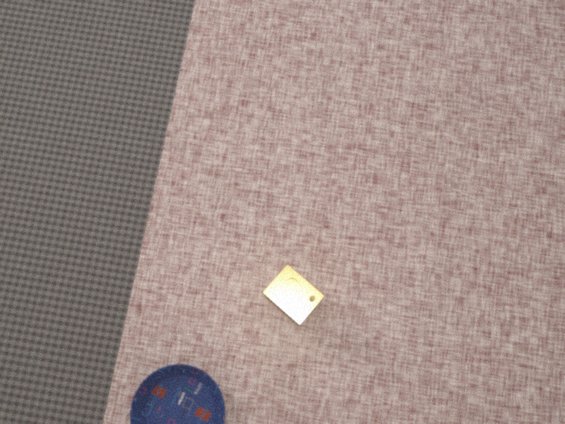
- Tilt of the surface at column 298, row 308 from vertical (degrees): 90
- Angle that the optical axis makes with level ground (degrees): 77
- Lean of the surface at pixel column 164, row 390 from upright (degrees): 90
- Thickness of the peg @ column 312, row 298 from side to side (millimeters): 8
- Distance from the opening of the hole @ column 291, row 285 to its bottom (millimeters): 11
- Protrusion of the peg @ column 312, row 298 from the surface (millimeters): 15
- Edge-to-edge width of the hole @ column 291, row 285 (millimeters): 19
